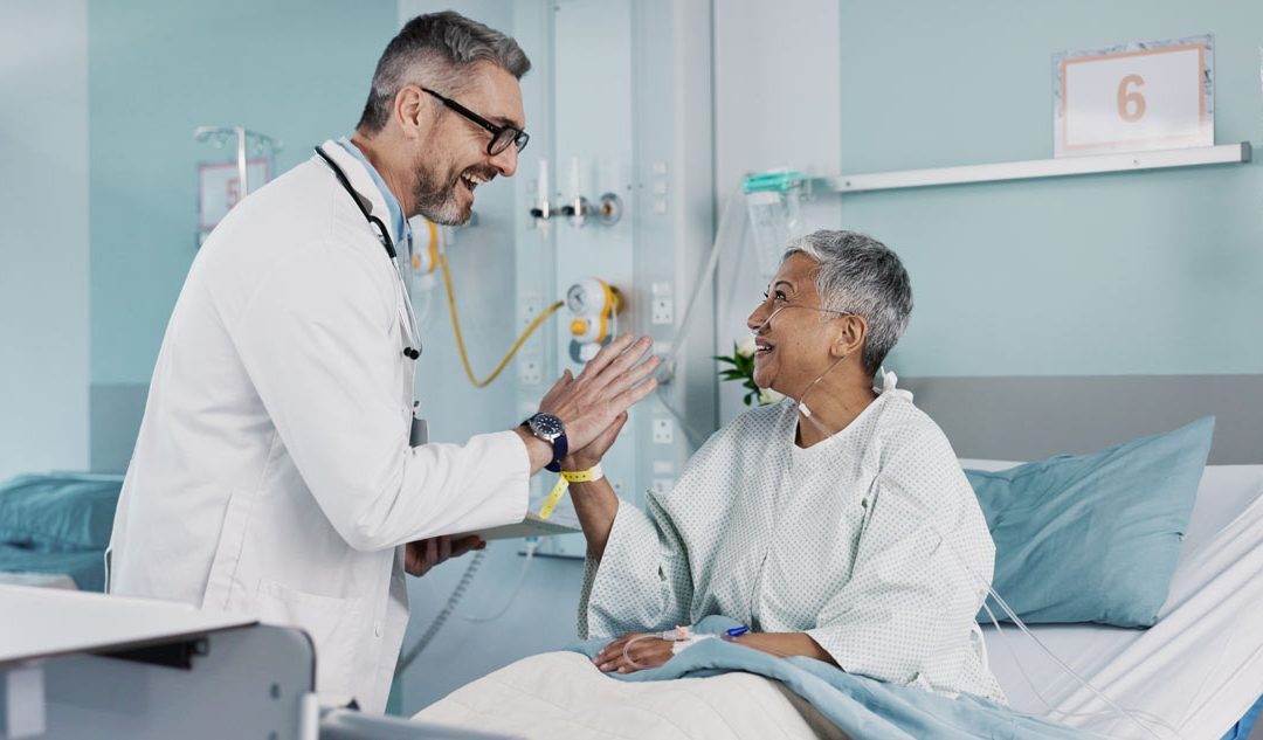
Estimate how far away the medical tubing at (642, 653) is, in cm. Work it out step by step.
Opposite edges: (617, 653), (666, 653)
Real size ~ 6.9 cm
Size in pixels = 666 - 617 = 49 px
Focal length ~ 1190 px
Distance = focal length * real size / size in pixels = 1190 * 6.9 / 49 = 167.6 cm
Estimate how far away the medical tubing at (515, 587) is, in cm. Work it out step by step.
Opposite edges: (539, 543), (471, 624)
Real size ~ 28.3 cm
Size in pixels = sqrt((539 - 471)**2 + (624 - 543)**2) = 106 px
Distance = focal length * real size / size in pixels = 1190 * 28.3 / 106 = 317.7 cm
